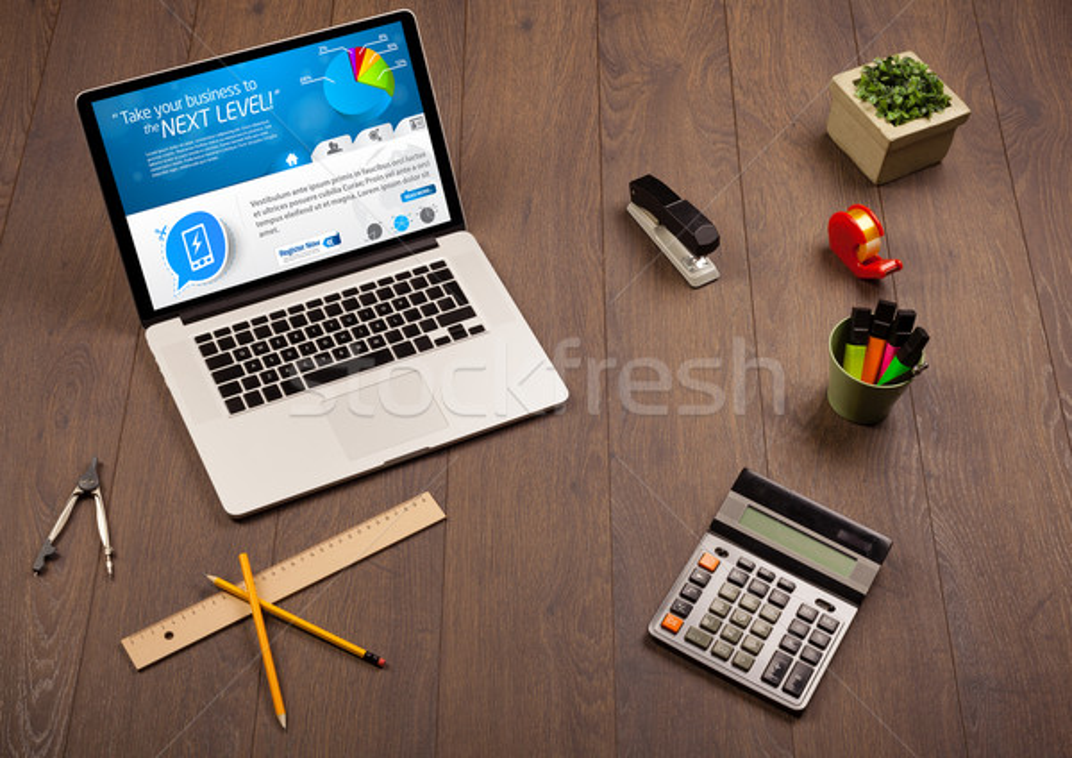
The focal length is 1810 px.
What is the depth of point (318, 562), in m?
1.723
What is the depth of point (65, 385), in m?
1.858
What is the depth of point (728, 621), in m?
1.662
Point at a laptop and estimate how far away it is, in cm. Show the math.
Position in the image: (309, 261)
Edges: (202, 61), (410, 454)
Apparent span = √((410 - 202)² + (454 - 61)²) = 445 px
Physical span ≈ 45.1 cm
Distance = focal length · physical span / apparent span = 1810 · 45.1 / 445 = 183.4 cm
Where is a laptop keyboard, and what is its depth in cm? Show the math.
Position in the image: (338, 336)
Edges: (213, 372), (467, 297)
Apparent span = √((467 - 213)² + (372 - 297)²) = 265 px
Physical span ≈ 26.9 cm
Distance = focal length · physical span / apparent span = 1810 · 26.9 / 265 = 183.7 cm
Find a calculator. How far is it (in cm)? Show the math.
Position in the image: (770, 590)
Edges: (710, 667), (831, 512)
Apparent span = √((831 - 710)² + (667 - 512)²) = 197 px
Physical span ≈ 18.3 cm
Distance = focal length · physical span / apparent span = 1810 · 18.3 / 197 = 168.1 cm
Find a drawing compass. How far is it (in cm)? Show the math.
Position in the image: (77, 494)
Edges: (40, 572), (95, 458)
Apparent span = √((95 - 40)² + (572 - 458)²) = 127 px
Physical span ≈ 12.4 cm
Distance = focal length · physical span / apparent span = 1810 · 12.4 / 127 = 176.7 cm
